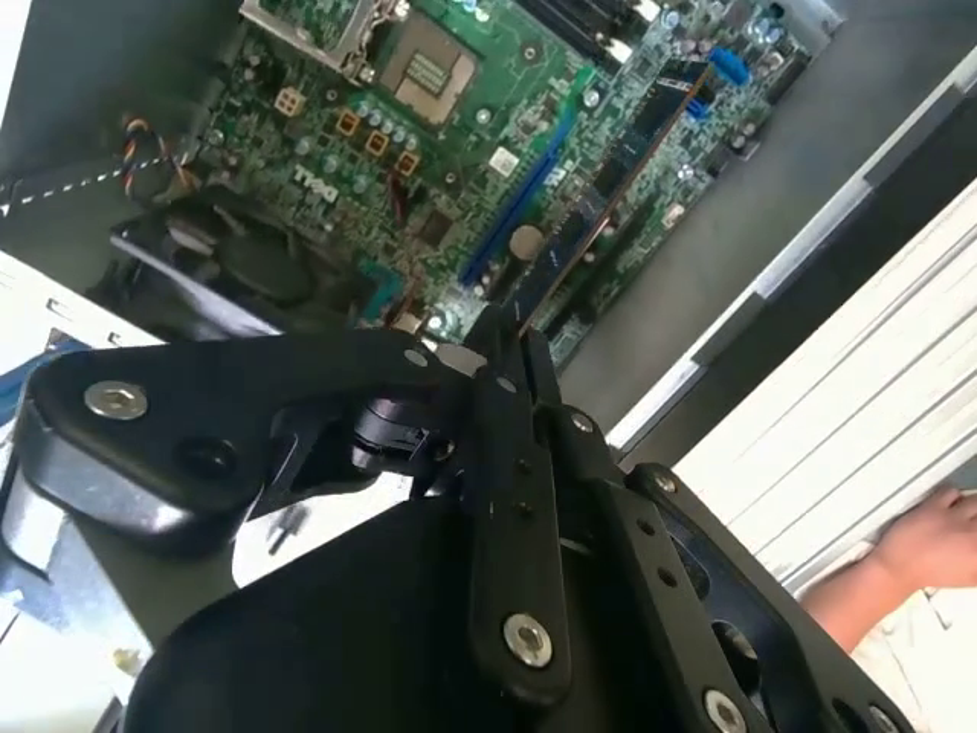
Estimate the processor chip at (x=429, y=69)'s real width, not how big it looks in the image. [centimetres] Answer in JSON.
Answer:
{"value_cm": 4.0}
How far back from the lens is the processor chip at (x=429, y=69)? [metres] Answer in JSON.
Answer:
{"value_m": 0.313}
